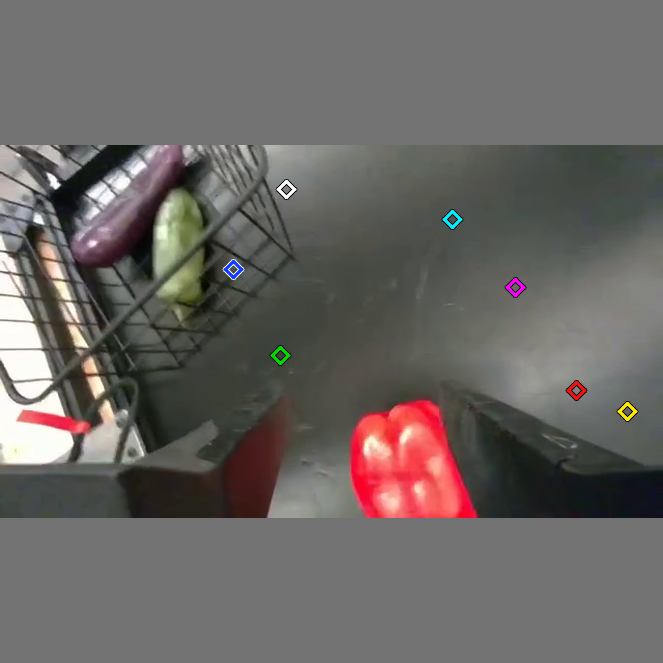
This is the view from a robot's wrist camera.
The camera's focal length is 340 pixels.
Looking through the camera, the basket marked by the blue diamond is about 322 mm away.
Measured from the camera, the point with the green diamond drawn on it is 298 mm away.
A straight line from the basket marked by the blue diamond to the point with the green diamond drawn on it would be 98 mm long.
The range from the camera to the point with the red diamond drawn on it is 234 mm.
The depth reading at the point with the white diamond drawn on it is 319 mm.
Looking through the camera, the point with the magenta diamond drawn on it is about 253 mm away.
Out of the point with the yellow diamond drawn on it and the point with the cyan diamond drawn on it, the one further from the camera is the point with the cyan diamond drawn on it.
